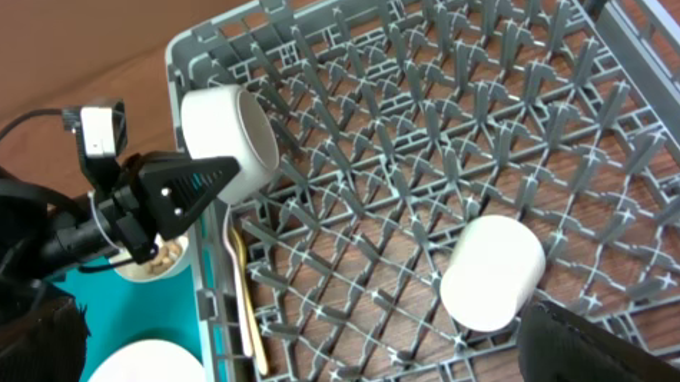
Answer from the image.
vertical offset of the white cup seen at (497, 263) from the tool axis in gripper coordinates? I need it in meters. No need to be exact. down: 0.15m
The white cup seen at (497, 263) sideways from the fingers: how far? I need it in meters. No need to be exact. right: 0.15m
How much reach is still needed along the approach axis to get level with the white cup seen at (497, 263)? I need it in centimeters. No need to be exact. roughly 22cm
